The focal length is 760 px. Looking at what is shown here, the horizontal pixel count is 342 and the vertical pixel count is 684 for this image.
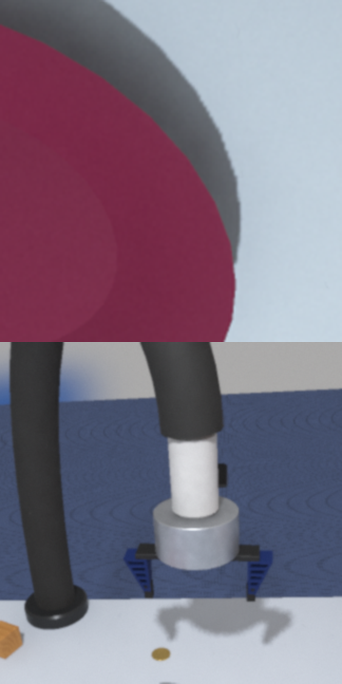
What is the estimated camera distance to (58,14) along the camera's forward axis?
25.6 cm

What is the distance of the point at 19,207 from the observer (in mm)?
305

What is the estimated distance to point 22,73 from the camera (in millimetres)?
253

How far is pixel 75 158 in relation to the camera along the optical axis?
0.28 m
